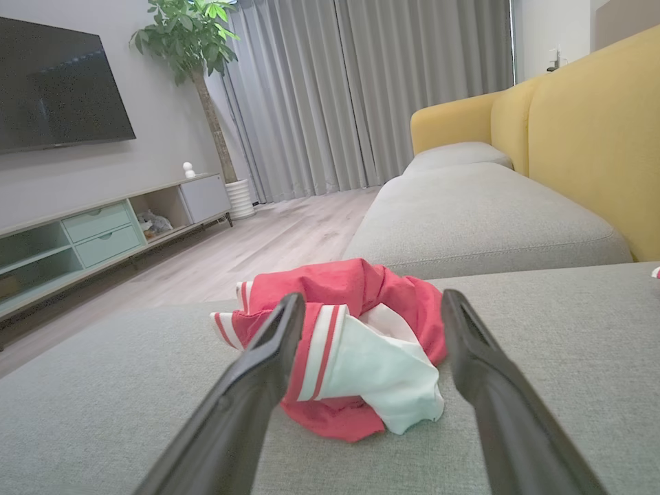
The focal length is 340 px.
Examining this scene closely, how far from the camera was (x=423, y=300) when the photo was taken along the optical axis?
0.931ft

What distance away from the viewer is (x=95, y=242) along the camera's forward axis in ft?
6.926

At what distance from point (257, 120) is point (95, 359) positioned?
12.720 feet

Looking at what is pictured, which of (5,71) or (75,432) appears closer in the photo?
(75,432)

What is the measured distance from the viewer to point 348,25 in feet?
11.145

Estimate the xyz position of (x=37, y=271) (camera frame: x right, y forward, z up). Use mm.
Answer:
(-1671, 2076, -140)

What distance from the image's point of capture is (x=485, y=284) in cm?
39.7

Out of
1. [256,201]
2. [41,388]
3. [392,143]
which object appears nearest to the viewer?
[41,388]

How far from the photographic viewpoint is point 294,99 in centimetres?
378.2

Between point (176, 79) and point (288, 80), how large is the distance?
107.0cm

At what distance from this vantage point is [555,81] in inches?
42.33

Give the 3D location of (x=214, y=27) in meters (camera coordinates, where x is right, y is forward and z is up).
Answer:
(-0.984, 3.143, 1.883)

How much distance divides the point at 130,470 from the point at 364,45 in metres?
3.832

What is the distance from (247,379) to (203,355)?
0.354 meters

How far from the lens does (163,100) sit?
3.167 metres

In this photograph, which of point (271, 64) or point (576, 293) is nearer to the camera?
point (576, 293)

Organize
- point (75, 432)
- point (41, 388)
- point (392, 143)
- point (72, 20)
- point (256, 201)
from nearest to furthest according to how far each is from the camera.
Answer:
point (75, 432) → point (41, 388) → point (72, 20) → point (392, 143) → point (256, 201)

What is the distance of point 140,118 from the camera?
293.4cm

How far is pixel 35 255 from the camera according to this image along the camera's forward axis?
1.856 metres

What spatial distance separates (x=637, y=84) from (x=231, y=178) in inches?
132.96

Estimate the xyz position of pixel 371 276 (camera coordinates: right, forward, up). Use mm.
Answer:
(35, 282, -25)

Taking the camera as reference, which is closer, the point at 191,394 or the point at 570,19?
the point at 191,394

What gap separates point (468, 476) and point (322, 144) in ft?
12.685
